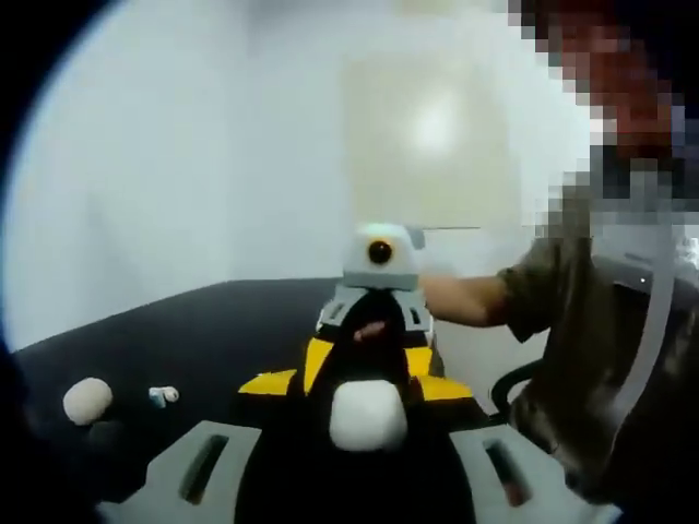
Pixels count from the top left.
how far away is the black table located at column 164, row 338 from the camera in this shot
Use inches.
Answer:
9.7
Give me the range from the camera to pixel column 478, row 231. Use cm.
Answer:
69.7
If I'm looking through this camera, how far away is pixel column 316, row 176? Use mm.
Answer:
773
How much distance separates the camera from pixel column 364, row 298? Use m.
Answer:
0.233
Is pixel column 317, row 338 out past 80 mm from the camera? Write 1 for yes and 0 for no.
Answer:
1
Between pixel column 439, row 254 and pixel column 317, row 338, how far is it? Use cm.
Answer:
63.3
